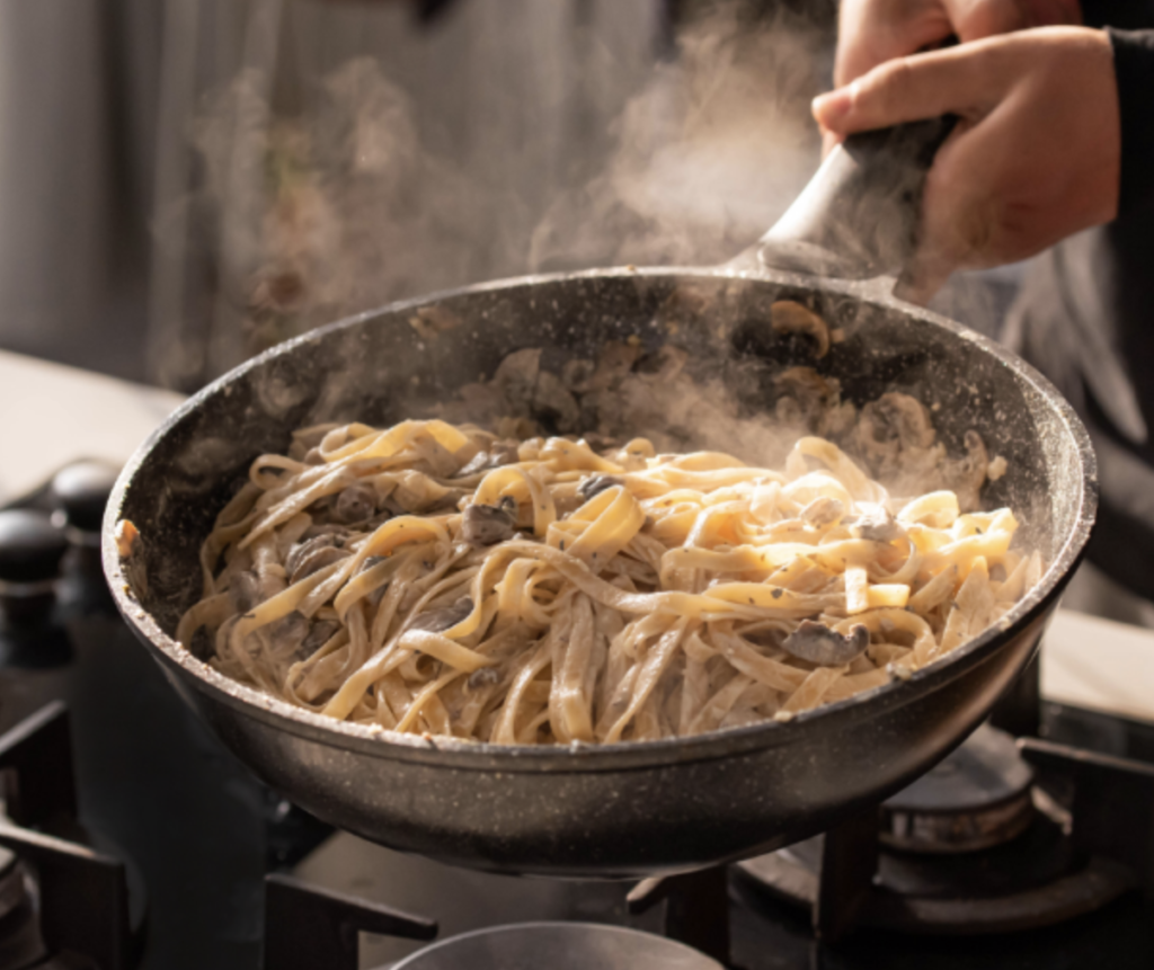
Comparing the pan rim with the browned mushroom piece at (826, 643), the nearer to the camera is the pan rim.
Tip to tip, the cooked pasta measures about 25.1 centimeters.
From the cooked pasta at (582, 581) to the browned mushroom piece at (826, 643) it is 7.7 centimeters.
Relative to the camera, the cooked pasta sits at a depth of 52.4 centimeters.
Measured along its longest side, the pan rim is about 23.2 centimeters.
